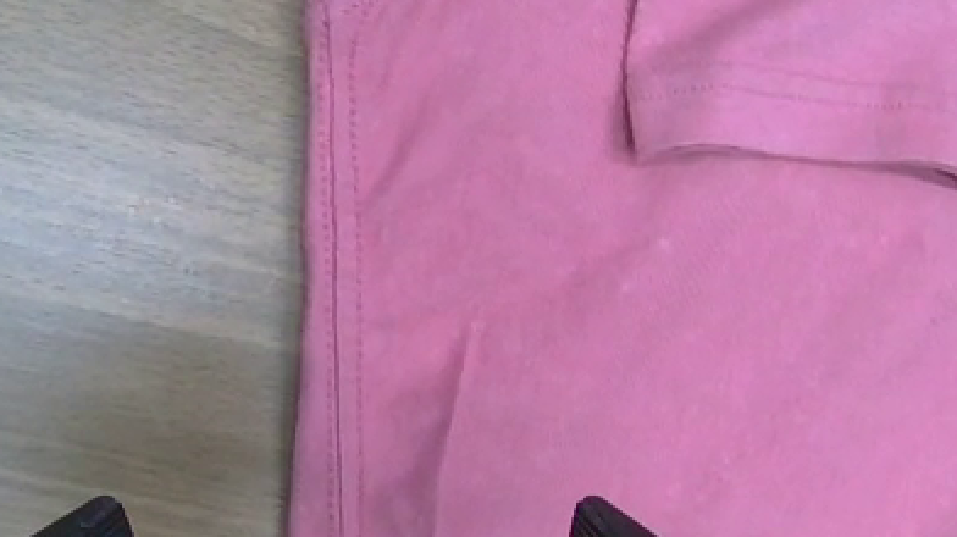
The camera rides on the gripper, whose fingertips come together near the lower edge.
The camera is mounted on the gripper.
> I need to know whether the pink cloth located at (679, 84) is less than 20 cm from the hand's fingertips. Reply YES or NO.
YES.
